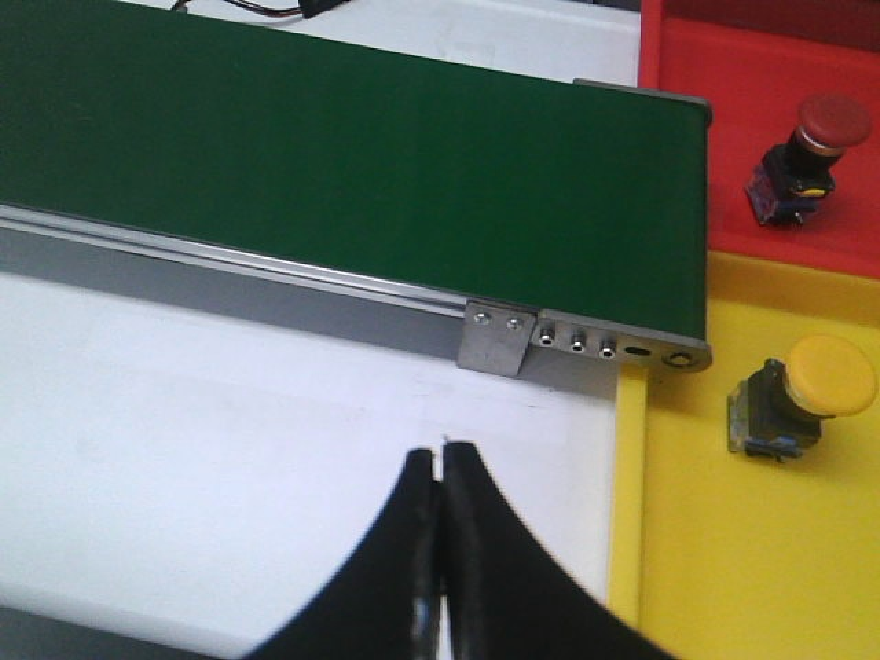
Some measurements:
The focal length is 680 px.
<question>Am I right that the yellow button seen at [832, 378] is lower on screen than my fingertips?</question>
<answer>No.</answer>
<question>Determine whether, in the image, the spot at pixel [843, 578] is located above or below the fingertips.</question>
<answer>Below.</answer>
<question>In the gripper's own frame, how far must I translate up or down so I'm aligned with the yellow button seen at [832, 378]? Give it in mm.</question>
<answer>Down: 58 millimetres.</answer>
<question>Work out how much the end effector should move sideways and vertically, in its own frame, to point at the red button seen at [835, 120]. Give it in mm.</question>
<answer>Right: 210 millimetres, up: 40 millimetres.</answer>
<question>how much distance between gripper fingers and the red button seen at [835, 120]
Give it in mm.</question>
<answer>About 356 millimetres.</answer>
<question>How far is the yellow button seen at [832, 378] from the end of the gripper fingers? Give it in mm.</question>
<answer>About 244 millimetres.</answer>
